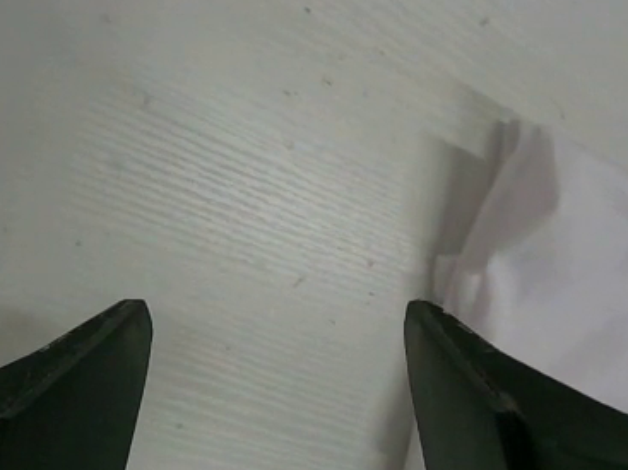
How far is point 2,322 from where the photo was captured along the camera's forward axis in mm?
176

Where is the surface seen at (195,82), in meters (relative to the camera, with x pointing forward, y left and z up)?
(0.203, 0.036, 0.046)

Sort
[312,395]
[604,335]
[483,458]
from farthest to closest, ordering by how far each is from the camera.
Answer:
1. [604,335]
2. [312,395]
3. [483,458]

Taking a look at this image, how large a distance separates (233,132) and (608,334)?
0.611ft

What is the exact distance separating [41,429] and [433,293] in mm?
178

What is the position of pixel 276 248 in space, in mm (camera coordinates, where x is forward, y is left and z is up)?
(216, 12, -4)

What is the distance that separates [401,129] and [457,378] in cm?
15.2

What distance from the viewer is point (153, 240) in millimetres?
196

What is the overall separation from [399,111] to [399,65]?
1.7cm

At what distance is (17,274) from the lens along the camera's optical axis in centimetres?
17.8

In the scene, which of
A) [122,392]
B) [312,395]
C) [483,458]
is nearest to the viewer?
[483,458]

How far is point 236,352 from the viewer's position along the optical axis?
21.0 cm

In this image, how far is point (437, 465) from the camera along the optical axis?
11.9 cm

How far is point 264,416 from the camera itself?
214mm

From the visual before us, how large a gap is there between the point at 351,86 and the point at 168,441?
0.13 meters

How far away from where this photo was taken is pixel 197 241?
0.20m

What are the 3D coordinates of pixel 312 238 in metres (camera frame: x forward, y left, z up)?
(0.223, 0.001, -0.001)

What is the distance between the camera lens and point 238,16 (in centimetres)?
21.0

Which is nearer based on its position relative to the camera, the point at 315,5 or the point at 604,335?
the point at 315,5

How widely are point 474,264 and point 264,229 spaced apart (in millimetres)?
79

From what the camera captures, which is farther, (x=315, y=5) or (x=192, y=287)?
(x=315, y=5)

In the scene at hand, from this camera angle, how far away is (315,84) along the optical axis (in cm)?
22.4

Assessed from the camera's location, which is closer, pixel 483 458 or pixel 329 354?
pixel 483 458
